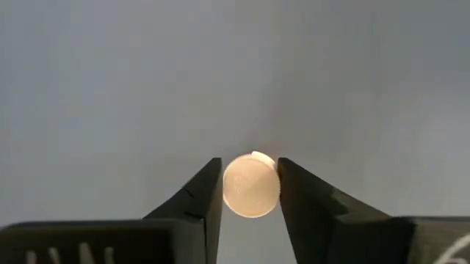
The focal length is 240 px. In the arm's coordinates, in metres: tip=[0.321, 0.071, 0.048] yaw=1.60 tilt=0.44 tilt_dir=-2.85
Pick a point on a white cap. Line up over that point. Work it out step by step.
White cap: pixel (252, 183)
Where the gripper would land: (256, 170)
Error right in the image ≈ -0.001 m
Error up in the image ≈ -0.004 m
Image right, in the arm's axes = (cos(yaw), sin(yaw)) = (cos(1.60), sin(1.60)) = (-0.029, 1.000)
Image up, in the arm's axes = (-sin(yaw), cos(yaw)) = (-1.000, -0.029)
Move = error right × image right + error up × image up = -0.001 × (-0.029, 1.000) + (-0.004) × (-1.000, -0.029) = (0.004, -0.001) m
Goal = tip + move = (0.321, 0.071) + (0.004, -0.001) = (0.325, 0.070) m
Distance to move = √(0.004² + (-0.001)²) = 0.004 m
Lined up before the move (within 0.02 m)? 0.004 < 0.02, so yes
